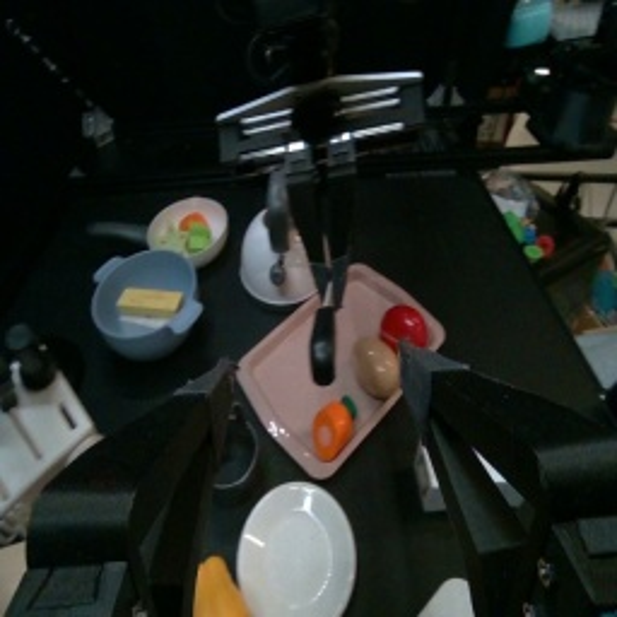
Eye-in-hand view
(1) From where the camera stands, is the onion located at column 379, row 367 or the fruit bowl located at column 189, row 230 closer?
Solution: The onion.
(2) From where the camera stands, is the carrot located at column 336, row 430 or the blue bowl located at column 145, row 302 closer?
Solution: The carrot.
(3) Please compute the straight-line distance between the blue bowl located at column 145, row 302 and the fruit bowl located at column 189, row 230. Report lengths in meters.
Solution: 0.119 m.
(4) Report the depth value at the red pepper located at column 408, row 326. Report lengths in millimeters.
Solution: 402 mm.
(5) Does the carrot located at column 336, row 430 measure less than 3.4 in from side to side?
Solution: Yes.
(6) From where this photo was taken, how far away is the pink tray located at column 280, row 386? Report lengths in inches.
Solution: 16.1 in.
